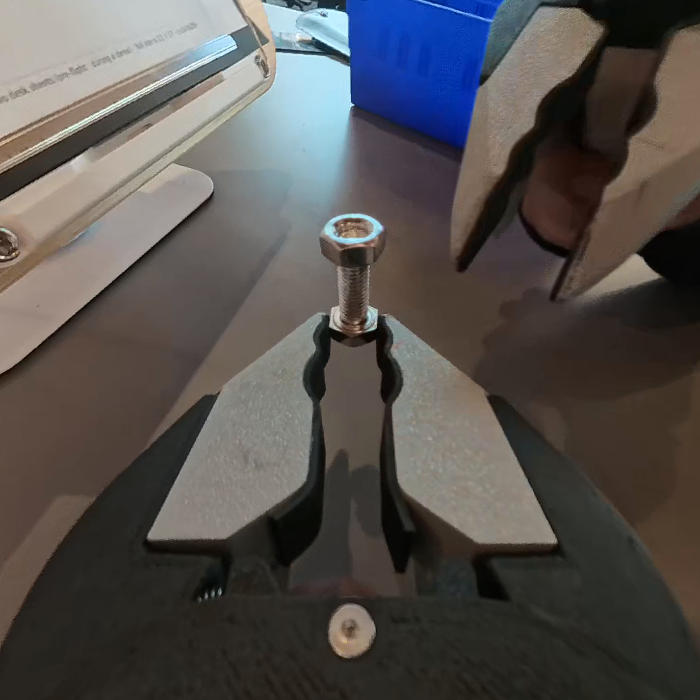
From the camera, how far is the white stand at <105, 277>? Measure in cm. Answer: Looks like 24.2cm.
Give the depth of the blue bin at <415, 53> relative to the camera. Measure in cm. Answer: Its depth is about 35.9cm.
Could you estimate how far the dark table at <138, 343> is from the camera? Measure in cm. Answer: The dark table at <138, 343> sits about 21.8cm away.
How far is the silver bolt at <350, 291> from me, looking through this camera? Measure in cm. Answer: The camera is 12.2cm from the silver bolt at <350, 291>.
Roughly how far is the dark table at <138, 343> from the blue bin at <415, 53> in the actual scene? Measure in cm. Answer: About 34.7cm.
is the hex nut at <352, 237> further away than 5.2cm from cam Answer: yes
